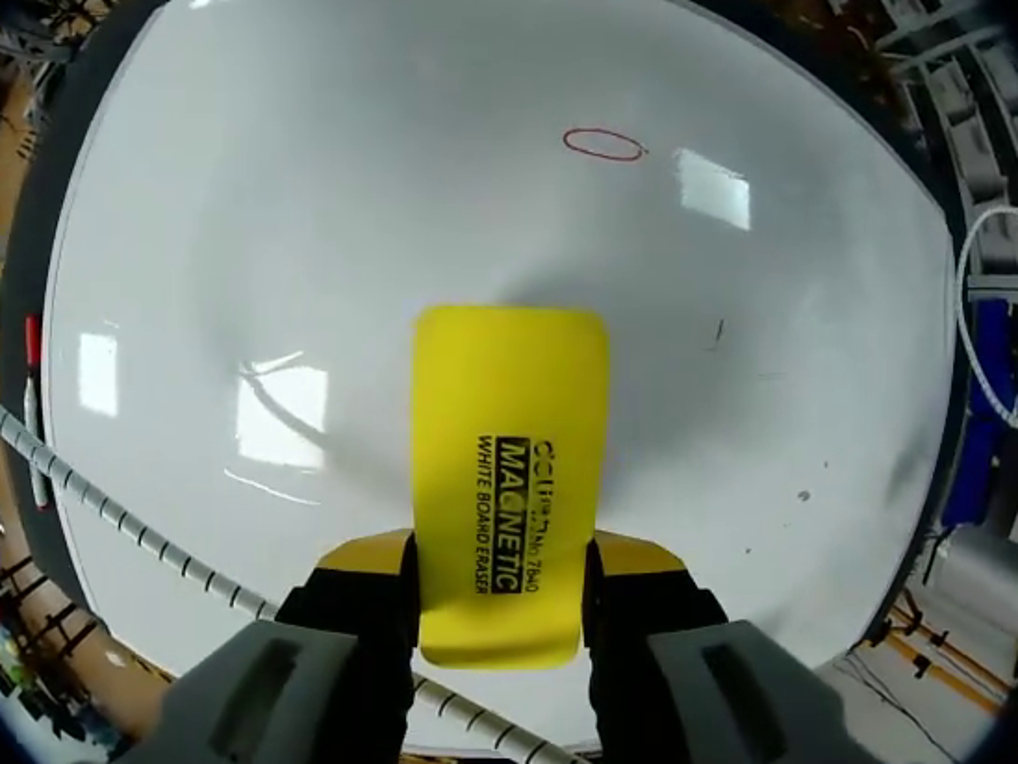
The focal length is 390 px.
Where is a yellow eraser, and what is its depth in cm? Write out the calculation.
Position in the image: (510, 381)
Opposite edges: (414, 487), (598, 487)
Size in the image = 598 - 414 = 184 px
Physical size ≈ 4.4 cm
Depth = focal length · physical size / size in the image = 390 · 4.4 / 184 = 9.3 cm
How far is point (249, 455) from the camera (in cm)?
16.0
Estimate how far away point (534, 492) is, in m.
0.088
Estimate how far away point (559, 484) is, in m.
0.089
